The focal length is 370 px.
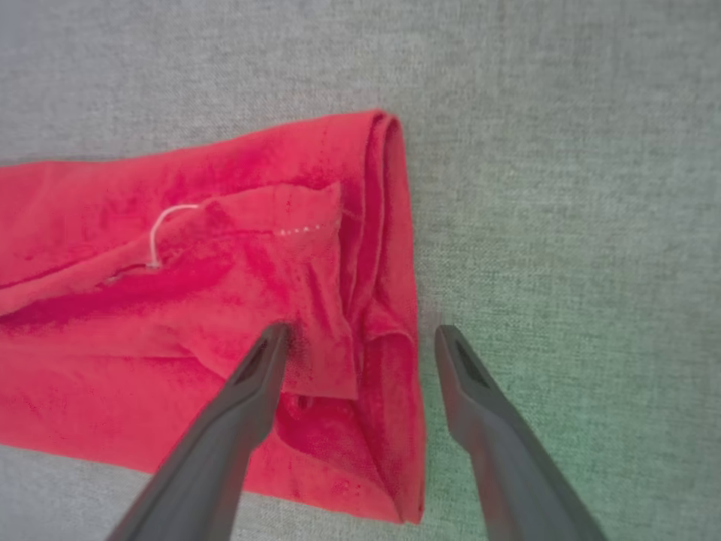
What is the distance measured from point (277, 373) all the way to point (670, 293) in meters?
0.104

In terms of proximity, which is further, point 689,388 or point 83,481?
point 83,481

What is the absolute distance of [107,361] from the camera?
130mm

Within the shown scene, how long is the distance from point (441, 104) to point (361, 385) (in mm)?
86

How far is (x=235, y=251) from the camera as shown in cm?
11.1

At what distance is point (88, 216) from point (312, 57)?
0.301ft

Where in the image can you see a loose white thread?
[154, 243]

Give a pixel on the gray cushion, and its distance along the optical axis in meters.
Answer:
(626, 225), 0.097 meters

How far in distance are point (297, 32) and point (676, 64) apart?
10.8 cm

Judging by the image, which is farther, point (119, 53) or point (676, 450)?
point (119, 53)

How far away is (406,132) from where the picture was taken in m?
0.109

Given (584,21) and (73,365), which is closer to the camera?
(584,21)

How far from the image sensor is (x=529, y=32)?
0.102m

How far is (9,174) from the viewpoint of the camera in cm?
13.3

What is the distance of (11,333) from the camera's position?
13.2 cm

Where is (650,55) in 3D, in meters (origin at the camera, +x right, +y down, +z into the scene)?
(0.078, -0.058, 0.096)

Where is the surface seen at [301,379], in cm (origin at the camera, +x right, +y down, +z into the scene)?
(-1.8, 3.3, 11.0)

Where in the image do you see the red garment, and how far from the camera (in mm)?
[101, 249], 123 mm

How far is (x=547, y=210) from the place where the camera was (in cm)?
10.1

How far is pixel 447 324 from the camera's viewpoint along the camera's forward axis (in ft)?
0.355
